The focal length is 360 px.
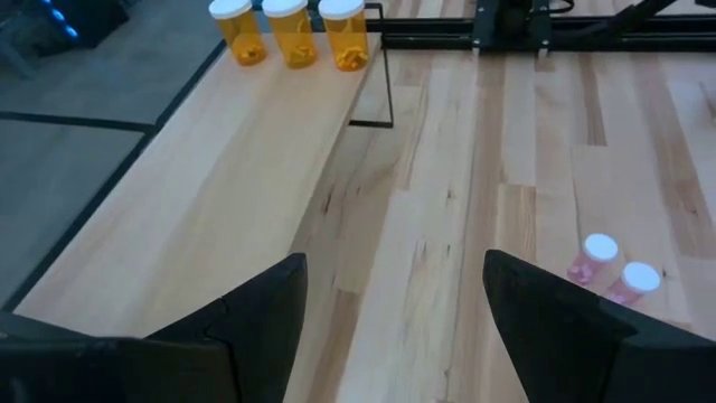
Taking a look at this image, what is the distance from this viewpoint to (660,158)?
0.444 metres

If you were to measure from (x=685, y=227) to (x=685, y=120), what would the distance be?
17.9 centimetres

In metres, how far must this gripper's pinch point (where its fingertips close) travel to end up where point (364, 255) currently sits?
0.318

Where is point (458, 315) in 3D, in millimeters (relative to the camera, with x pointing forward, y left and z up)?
(368, -98, -112)

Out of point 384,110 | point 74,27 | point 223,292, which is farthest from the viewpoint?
point 74,27

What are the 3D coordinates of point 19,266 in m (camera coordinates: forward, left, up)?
(1.582, 1.509, -0.273)

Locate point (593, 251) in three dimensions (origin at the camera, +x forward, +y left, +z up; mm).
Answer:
(324, -209, -42)

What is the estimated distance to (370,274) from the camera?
409mm

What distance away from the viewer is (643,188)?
1.385ft

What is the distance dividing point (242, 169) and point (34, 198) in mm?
2175

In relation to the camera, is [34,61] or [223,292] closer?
[223,292]

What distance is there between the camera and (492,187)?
455mm

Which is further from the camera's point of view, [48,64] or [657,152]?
[48,64]

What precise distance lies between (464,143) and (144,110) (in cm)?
223.6

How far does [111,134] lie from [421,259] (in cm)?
226.9

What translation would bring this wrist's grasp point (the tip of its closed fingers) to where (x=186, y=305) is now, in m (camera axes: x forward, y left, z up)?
(0.144, 0.134, -0.051)

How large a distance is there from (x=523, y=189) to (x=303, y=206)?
0.956ft

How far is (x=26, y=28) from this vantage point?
8.731 ft

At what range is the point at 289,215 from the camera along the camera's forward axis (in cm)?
28.9

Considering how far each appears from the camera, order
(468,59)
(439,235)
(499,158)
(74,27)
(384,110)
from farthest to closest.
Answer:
(74,27)
(468,59)
(384,110)
(499,158)
(439,235)

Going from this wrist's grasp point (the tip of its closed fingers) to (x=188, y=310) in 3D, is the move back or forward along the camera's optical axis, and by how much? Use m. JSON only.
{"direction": "forward", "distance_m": 0.142}

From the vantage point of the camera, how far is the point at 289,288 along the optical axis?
3.40 inches

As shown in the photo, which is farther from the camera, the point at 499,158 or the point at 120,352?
the point at 499,158

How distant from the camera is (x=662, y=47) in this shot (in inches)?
21.95

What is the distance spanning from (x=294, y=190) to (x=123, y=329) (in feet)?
0.514

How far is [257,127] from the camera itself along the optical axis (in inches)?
14.19

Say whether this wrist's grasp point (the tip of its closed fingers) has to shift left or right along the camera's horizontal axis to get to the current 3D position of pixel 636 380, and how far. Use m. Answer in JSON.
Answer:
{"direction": "right", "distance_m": 0.031}
